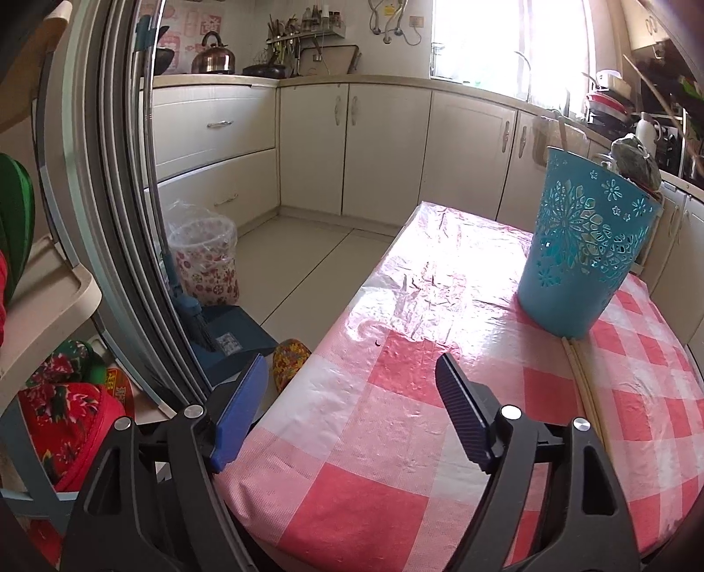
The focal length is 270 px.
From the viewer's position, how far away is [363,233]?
4.486 ft

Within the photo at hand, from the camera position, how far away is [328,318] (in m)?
0.860

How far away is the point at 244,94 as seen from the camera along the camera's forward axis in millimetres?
897

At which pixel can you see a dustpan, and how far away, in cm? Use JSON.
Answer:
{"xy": [232, 339], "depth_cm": 72.7}

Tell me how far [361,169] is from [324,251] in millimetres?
430

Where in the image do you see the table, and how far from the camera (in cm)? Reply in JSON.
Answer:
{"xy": [396, 440], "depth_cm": 12.6}

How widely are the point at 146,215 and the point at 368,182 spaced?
1011 millimetres

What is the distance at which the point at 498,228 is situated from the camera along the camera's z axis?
0.404m

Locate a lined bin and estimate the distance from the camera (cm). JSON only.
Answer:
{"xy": [203, 260], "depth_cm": 69.5}

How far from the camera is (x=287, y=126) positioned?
1179 mm

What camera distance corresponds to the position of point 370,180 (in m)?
1.210

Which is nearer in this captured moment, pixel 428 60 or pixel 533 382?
pixel 533 382

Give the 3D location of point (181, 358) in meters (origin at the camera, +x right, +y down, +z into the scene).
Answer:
(-0.296, 0.126, 0.396)

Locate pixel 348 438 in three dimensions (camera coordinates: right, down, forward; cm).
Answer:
(-0.1, 7.9, 12.5)

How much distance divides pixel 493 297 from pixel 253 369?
236 mm

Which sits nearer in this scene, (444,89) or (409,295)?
(409,295)

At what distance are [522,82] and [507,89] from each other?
0.396 feet

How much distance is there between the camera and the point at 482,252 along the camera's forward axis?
32.5cm

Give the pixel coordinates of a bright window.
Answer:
(505, 39)

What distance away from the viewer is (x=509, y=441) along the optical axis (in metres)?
0.056

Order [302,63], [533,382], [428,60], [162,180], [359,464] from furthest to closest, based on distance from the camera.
1. [302,63]
2. [428,60]
3. [162,180]
4. [533,382]
5. [359,464]

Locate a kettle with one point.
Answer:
[213, 55]
